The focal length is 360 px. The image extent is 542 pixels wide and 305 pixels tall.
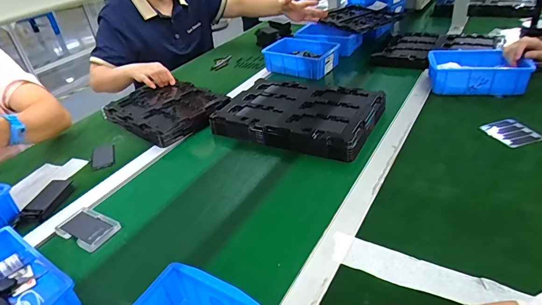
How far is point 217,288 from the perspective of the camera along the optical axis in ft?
1.342

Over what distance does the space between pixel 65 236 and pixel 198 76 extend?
0.784 metres

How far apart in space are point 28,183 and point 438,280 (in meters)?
0.791

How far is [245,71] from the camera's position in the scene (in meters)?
1.214

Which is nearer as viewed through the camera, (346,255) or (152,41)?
(346,255)

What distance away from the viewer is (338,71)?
1.151 meters

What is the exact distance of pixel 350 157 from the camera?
698 millimetres

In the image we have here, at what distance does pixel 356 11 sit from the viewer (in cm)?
163.5

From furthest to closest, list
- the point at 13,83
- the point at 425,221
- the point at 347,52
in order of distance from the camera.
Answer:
the point at 347,52, the point at 13,83, the point at 425,221

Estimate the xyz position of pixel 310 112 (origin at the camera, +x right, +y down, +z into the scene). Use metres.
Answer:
(0.088, -0.089, 0.804)

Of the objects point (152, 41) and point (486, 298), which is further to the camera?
point (152, 41)

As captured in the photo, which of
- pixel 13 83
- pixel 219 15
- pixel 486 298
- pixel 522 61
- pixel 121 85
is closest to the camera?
pixel 486 298

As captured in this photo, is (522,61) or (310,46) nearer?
(522,61)

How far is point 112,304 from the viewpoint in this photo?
477mm

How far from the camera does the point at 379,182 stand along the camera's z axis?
2.080 feet

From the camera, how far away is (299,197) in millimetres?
681

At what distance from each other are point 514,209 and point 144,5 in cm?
123.1

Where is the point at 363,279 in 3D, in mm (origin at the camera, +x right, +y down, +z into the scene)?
(120, 166, 471)

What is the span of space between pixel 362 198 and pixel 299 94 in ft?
1.239

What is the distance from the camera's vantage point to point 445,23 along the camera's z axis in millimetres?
2302

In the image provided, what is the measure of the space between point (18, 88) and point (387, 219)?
2.878ft

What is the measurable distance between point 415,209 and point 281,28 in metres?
1.125

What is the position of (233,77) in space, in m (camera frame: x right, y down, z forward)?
(-0.128, -0.254, 1.225)
